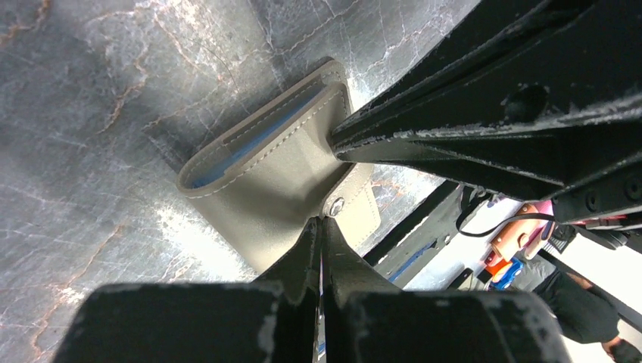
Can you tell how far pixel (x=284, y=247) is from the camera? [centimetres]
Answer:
~15 cm.
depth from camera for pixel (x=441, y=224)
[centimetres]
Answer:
~35 cm.
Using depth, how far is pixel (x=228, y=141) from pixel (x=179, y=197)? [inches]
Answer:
~1 in.
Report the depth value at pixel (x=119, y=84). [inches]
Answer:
~4 in.
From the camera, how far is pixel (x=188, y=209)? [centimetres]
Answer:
~13 cm.
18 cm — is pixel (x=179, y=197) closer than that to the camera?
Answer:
Yes.
